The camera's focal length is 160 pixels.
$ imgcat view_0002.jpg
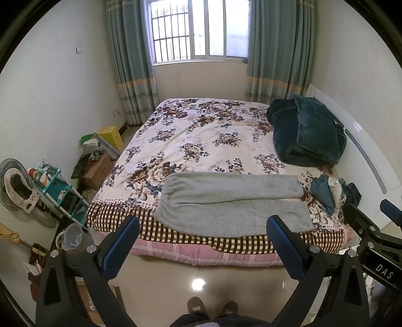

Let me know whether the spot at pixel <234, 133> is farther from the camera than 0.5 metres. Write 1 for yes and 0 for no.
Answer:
1
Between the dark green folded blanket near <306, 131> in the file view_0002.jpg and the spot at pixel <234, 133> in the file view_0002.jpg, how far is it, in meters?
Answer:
0.62 metres
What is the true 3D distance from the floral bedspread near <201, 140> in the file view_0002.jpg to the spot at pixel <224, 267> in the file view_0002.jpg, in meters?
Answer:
1.01 metres
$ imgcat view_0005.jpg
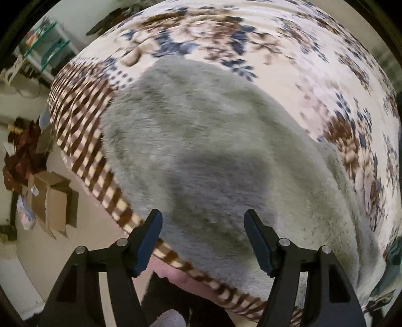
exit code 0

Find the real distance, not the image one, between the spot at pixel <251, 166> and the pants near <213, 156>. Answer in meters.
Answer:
0.05 metres
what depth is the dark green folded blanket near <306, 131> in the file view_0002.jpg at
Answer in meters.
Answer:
0.89 metres
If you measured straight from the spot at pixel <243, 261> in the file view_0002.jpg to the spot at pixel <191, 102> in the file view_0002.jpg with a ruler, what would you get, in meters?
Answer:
1.73 metres
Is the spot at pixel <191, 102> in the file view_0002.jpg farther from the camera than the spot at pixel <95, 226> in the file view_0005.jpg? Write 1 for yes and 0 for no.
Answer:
1
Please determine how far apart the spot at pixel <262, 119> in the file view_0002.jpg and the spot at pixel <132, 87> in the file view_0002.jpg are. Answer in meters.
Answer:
1.89 metres
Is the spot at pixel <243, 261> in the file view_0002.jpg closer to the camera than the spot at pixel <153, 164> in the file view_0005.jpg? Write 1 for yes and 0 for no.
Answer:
0
